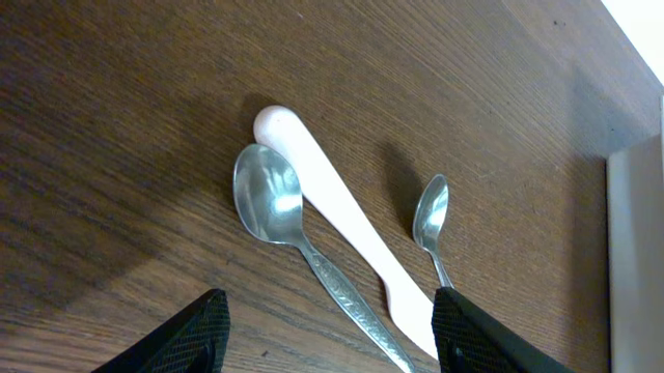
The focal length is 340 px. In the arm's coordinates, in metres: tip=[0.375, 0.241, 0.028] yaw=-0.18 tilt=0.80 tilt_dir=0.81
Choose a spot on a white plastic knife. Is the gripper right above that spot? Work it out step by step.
White plastic knife: pixel (342, 219)
Where the gripper would land: (276, 291)
Offset right in the picture ≈ 0.029 m
Offset up in the picture ≈ 0.030 m
Picture right, in the arm's axes = (cos(yaw), sin(yaw)) = (cos(-0.18), sin(-0.18)) = (0.984, -0.179)
Picture up, in the arm's axes = (-sin(yaw), cos(yaw)) = (0.179, 0.984)
Move = offset right × picture right + offset up × picture up = 0.029 × (0.984, -0.179) + 0.030 × (0.179, 0.984) = (0.034, 0.024) m
Target = tip + move = (0.375, 0.241) + (0.034, 0.024) = (0.409, 0.265) m
Distance to move = √(0.034² + 0.024²) = 0.042 m
Lined up (within 0.02 m)? 0.042 ≥ 0.02, so no
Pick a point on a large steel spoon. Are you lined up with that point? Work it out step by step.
Large steel spoon: pixel (285, 219)
Where the gripper would land: (276, 291)
Offset right in the picture ≈ -0.001 m
Offset up in the picture ≈ 0.028 m
Picture right, in the arm's axes = (cos(yaw), sin(yaw)) = (cos(-0.18), sin(-0.18)) = (0.984, -0.179)
Picture up, in the arm's axes = (-sin(yaw), cos(yaw)) = (0.179, 0.984)
Move = offset right × picture right + offset up × picture up = -0.001 × (0.984, -0.179) + 0.028 × (0.179, 0.984) = (0.004, 0.028) m
Target = tip + move = (0.375, 0.241) + (0.004, 0.028) = (0.379, 0.269) m
Distance to move = √(0.004² + 0.028²) = 0.028 m
Lined up (within 0.02 m)? 0.028 ≥ 0.02, so no
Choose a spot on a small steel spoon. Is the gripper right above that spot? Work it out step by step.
Small steel spoon: pixel (433, 219)
Where the gripper would land: (276, 291)
Offset right in the picture ≈ 0.078 m
Offset up in the picture ≈ 0.033 m
Picture right, in the arm's axes = (cos(yaw), sin(yaw)) = (cos(-0.18), sin(-0.18)) = (0.984, -0.179)
Picture up, in the arm's axes = (-sin(yaw), cos(yaw)) = (0.179, 0.984)
Move = offset right × picture right + offset up × picture up = 0.078 × (0.984, -0.179) + 0.033 × (0.179, 0.984) = (0.083, 0.019) m
Target = tip + move = (0.375, 0.241) + (0.083, 0.019) = (0.458, 0.260) m
Distance to move = √(0.083² + 0.019²) = 0.085 m
Lined up (within 0.02 m)? 0.085 ≥ 0.02, so no
